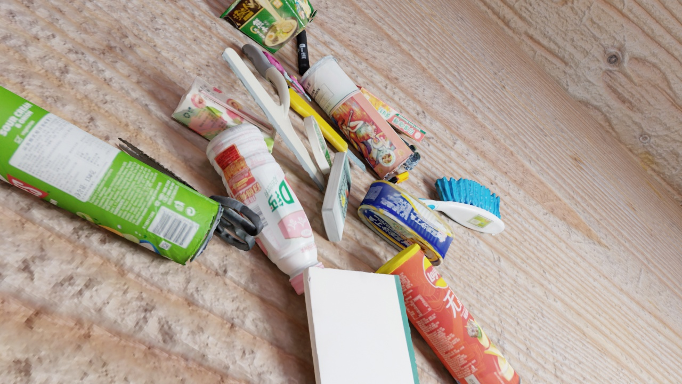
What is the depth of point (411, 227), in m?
0.67
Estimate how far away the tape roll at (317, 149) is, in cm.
69.6
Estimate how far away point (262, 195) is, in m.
0.52
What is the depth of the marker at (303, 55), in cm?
88.3
